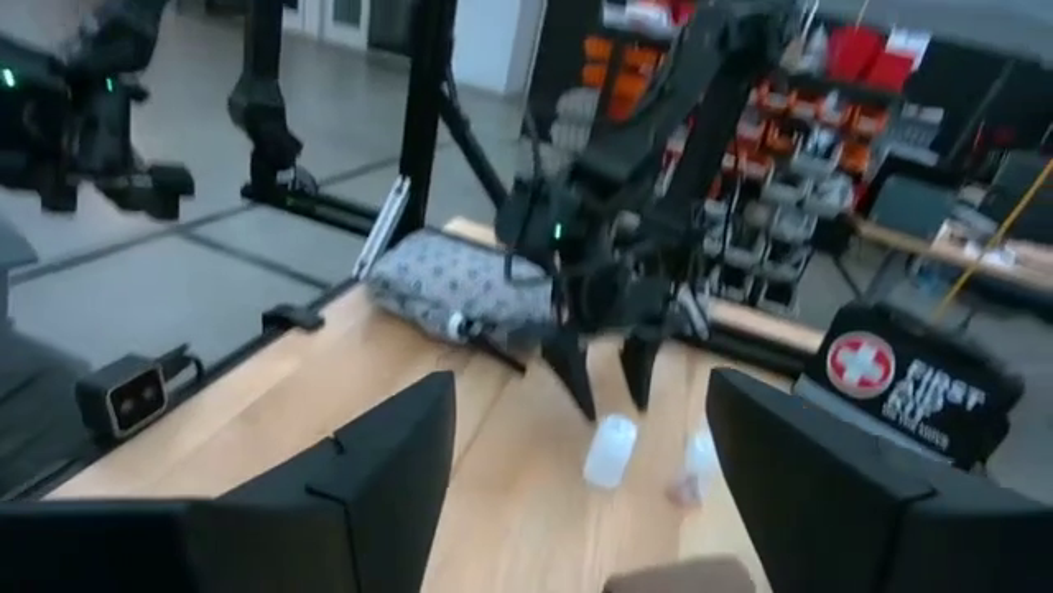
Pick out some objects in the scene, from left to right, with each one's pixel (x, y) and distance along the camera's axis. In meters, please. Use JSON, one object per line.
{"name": "black camera", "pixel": [122, 397], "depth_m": 0.381}
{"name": "gray patterned pouch", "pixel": [453, 289], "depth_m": 0.595}
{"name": "brown object", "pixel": [520, 516], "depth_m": 0.414}
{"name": "orange storage bin", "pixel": [596, 48], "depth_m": 2.506}
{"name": "white bottle", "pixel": [700, 470], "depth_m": 0.500}
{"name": "gray storage bin", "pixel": [732, 284], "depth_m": 2.342}
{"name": "gray storage bin", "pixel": [741, 252], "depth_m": 2.240}
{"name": "gray storage bin", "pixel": [775, 298], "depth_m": 2.294}
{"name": "orange storage bin", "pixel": [779, 139], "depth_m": 1.990}
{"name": "gray storage bin", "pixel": [780, 188], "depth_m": 2.025}
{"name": "gray storage bin", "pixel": [790, 224], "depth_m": 2.067}
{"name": "orange storage bin", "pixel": [805, 106], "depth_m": 1.915}
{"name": "gray storage bin", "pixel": [833, 196], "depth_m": 1.976}
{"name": "orange storage bin", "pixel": [854, 157], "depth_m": 1.945}
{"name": "orange storage bin", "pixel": [866, 121], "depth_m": 1.889}
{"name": "black first aid kit", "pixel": [938, 389], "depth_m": 0.537}

